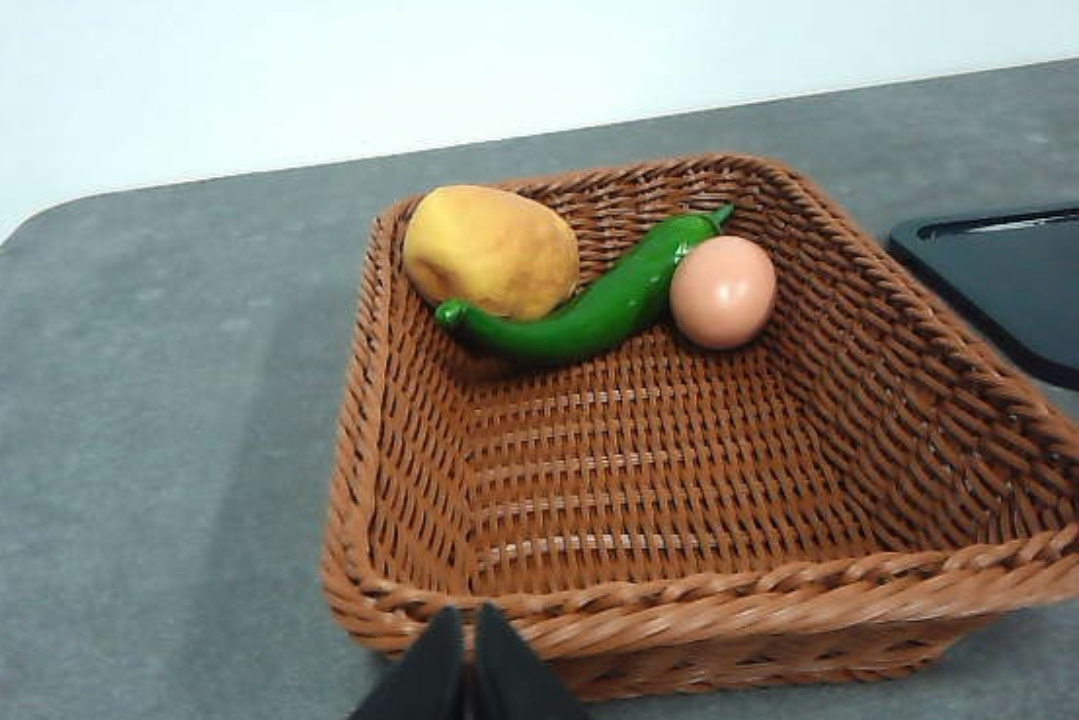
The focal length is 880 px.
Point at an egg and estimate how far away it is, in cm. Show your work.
Pixel: (722, 291)
Edge pixels: (722, 235), (722, 350)
Span in pixels = 350 - 235 = 115 px
Actual span ≈ 5.0 cm
Distance from the camera = focal length × actual span / span in pixels = 880 × 5.0 / 115 = 38.3 cm
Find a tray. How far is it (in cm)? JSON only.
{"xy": [1001, 281], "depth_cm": 41.7}
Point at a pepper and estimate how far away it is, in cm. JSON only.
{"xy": [601, 305], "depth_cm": 37.7}
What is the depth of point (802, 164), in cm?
58.3
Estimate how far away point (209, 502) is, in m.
0.348
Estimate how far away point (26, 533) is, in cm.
34.3
